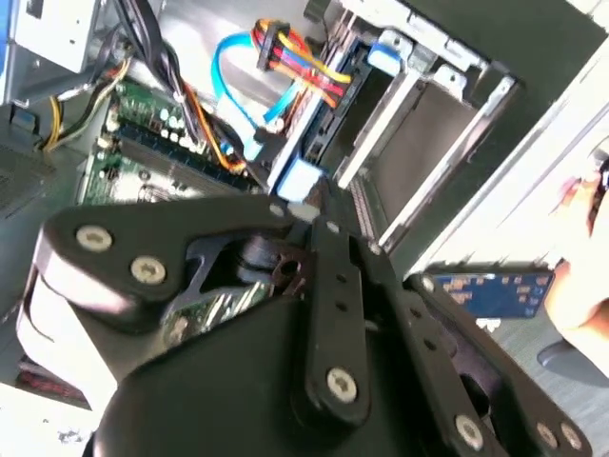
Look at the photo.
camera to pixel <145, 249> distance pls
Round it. Pixel <145, 249> appears at a camera distance of 3 in.
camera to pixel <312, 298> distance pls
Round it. Pixel <312, 298> appears at a camera distance of 3 in.
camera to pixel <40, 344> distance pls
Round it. Pixel <40, 344> appears at a camera distance of 3 in.
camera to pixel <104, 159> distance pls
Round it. Pixel <104, 159> appears at a camera distance of 15 in.
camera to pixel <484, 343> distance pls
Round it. Pixel <484, 343> appears at a camera distance of 4 in.
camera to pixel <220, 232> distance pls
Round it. Pixel <220, 232> appears at a camera distance of 4 in.
